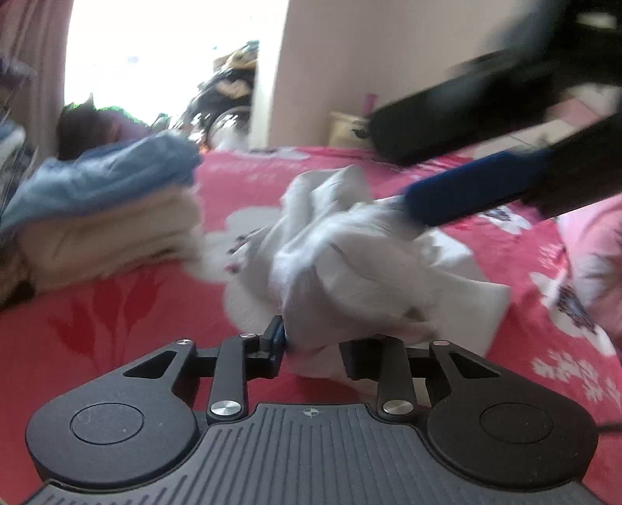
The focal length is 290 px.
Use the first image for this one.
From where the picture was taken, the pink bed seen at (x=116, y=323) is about 0.20 m away.
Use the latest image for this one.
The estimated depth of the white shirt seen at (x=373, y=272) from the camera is 0.10 m.
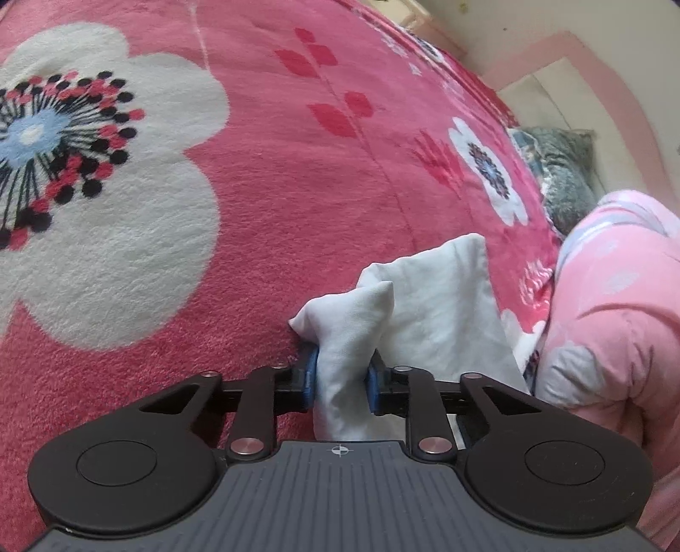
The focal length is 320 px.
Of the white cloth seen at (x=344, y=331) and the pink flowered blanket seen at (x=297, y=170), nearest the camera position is the white cloth.
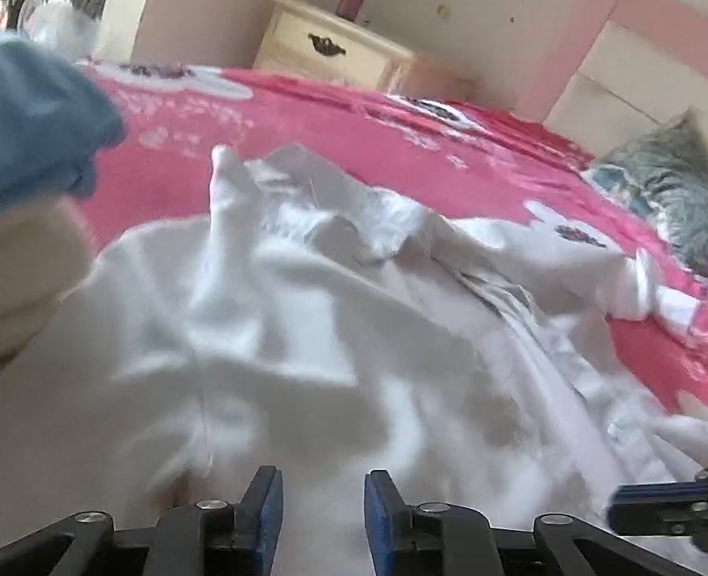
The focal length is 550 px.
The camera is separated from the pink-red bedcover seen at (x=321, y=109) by 0.71 m.
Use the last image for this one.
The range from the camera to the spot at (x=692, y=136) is 1.11 m.
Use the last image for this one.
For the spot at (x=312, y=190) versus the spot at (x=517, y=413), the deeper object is the spot at (x=312, y=190).
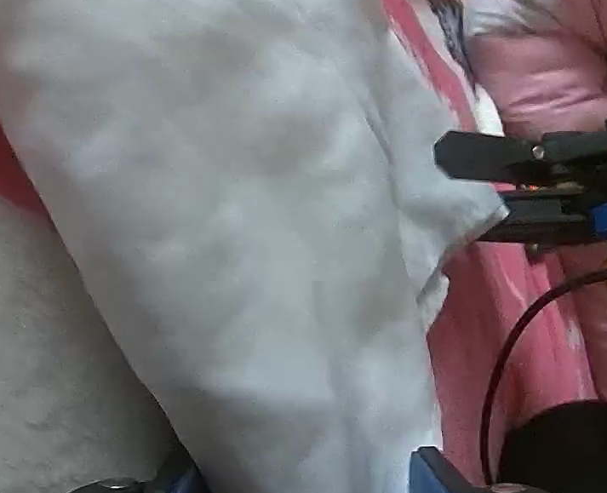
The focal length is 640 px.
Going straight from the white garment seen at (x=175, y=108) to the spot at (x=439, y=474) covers 0.10 m.
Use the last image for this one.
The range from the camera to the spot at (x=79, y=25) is 0.13 m.
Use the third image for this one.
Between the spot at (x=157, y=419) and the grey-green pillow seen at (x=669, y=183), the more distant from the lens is the grey-green pillow seen at (x=669, y=183).
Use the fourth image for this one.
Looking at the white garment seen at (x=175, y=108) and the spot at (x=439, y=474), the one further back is the white garment seen at (x=175, y=108).
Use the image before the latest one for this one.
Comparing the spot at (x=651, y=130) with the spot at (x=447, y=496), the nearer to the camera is the spot at (x=447, y=496).
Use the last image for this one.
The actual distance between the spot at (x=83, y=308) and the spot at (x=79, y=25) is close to 0.07 m.
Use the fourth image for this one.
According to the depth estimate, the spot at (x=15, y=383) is 0.13 m from the camera.
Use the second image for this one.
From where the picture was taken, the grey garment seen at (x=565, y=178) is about 0.72 m away.
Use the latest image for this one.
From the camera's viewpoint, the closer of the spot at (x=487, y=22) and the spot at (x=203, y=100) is the spot at (x=203, y=100).
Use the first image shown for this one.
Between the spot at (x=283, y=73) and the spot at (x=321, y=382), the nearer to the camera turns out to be the spot at (x=321, y=382).
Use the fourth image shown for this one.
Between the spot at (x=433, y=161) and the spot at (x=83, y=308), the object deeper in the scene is the spot at (x=433, y=161).
